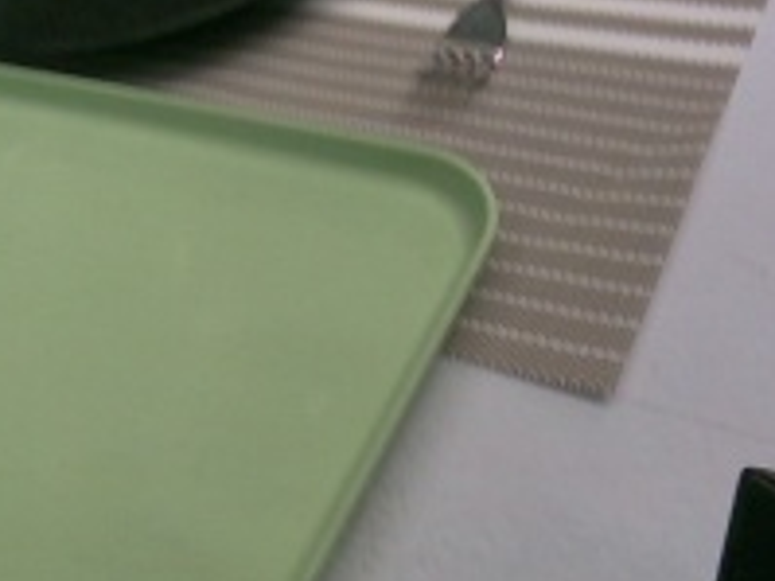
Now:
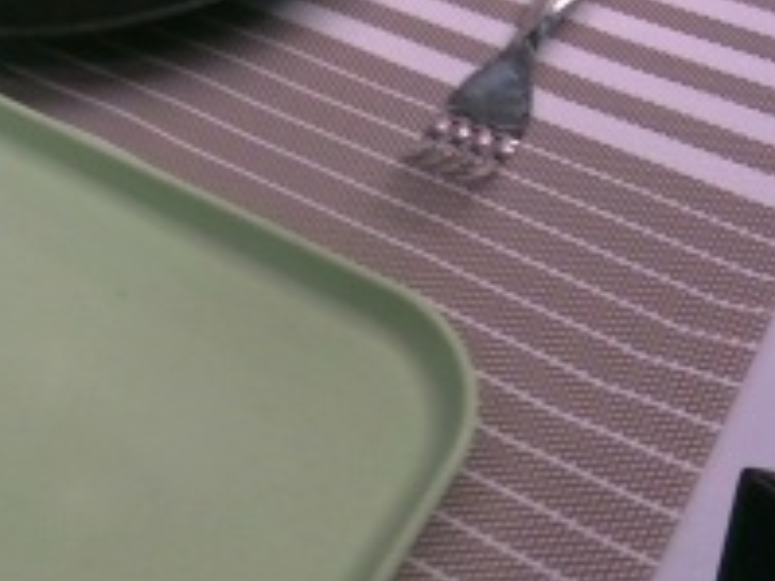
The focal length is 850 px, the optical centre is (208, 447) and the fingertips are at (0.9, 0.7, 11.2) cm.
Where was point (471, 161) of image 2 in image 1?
[469, 71]
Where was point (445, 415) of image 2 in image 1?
[474, 229]
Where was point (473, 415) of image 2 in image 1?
[494, 228]
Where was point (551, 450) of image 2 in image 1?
[558, 240]
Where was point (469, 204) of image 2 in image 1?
[471, 102]
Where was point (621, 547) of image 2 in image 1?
[621, 287]
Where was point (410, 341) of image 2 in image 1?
[445, 188]
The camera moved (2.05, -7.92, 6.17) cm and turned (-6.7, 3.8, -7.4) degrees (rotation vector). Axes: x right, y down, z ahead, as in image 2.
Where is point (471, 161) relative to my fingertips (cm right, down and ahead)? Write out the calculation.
Same point in image 1: (469, 71)
Lens distortion: small
With the camera's turn undone = (469, 71) rotated by (6.7, -3.8, 7.4) degrees = (476, -10)
Disparity in y = -10 - 161 = -171 px
Pixels from centre = -10 - 447 = -457 px
Depth = (focal length · move down - pixels from centre · move ahead) / disparity = (850 · (-7.92) - (-457) · 6.17) / (-171) = (-6732 - (-2819.69)) / (-171) = -3912.31 / (-171) = 22.9 cm
Right of the camera = (x - centre x) · depth / focal length = (471 - 208) · 22.9 / 850 = 7.1 cm
Down from the camera = (y - centre y) · depth / focal length = (161 - 447) · 22.9 / 850 = -7.7 cm
Offset = (right, down, depth) - fingertips = (7.1, -7.7, 22.9) - (0.9, 0.7, 11.2) = (6.2, -8.4, 11.7) cm
Between the fingers? no
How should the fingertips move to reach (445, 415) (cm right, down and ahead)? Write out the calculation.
Same point in image 1: (474, 229)
Lens distortion: small
With the camera's turn undone = (474, 229) rotated by (6.7, -3.8, 7.4) degrees = (454, 159)
Disparity in y = 159 - 415 = -256 px
Pixels from centre = 159 - 447 = -288 px
Depth = (focal length · move down - pixels from centre · move ahead) / disparity = (850 · (-7.92) - (-288) · 6.17) / (-256) = (-6732 - (-1776.96)) / (-256) = -4955.04 / (-256) = 19.4 cm
Right of the camera = (x - centre x) · depth / focal length = (445 - 208) · 19.4 / 850 = 5.4 cm
Down from the camera = (y - centre y) · depth / focal length = (415 - 447) · 19.4 / 850 = -0.7 cm
Offset = (right, down, depth) - fingertips = (5.4, -0.7, 19.4) - (0.9, 0.7, 11.2) = (4.5, -1.4, 8.2) cm
Between the fingers? no
